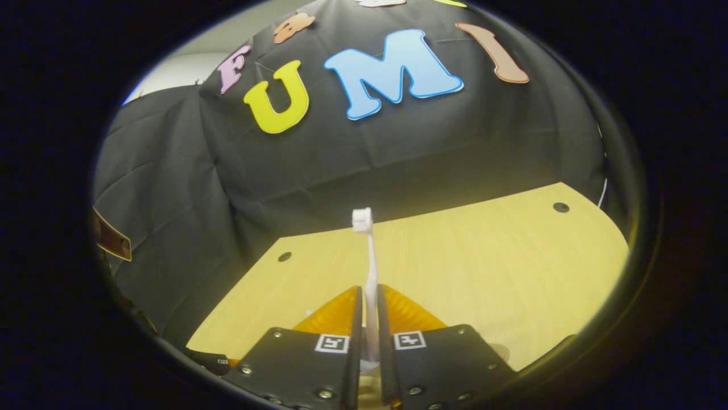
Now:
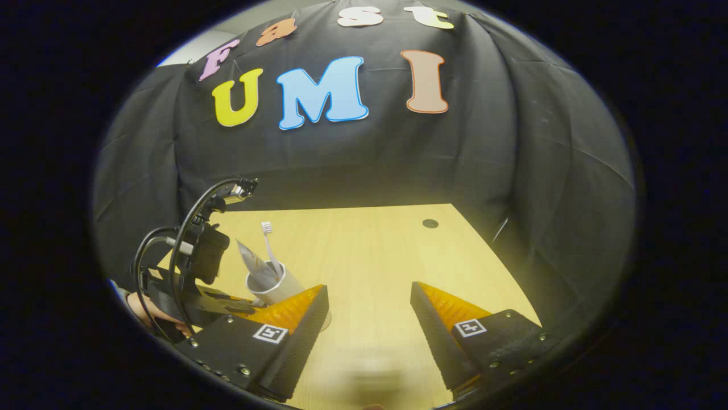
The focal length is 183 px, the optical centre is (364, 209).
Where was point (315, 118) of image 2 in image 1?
[396, 98]
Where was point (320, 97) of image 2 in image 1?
[393, 73]
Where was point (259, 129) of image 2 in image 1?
[319, 127]
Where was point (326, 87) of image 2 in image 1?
[396, 62]
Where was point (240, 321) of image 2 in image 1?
on the gripper
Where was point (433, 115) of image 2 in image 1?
[521, 85]
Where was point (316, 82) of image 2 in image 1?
[379, 58]
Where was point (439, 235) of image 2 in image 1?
[577, 218]
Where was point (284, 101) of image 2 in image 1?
[345, 86]
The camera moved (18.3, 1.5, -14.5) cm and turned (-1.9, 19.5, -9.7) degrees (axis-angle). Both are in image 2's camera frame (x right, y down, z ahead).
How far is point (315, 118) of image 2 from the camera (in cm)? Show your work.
Match in image 1: (396, 98)
Lens distortion: too large to triangulate
Estimated depth ≈ 57.0 cm
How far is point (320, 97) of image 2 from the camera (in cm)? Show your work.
Match in image 1: (393, 73)
Lens distortion: too large to triangulate
Estimated depth ≈ 52.1 cm
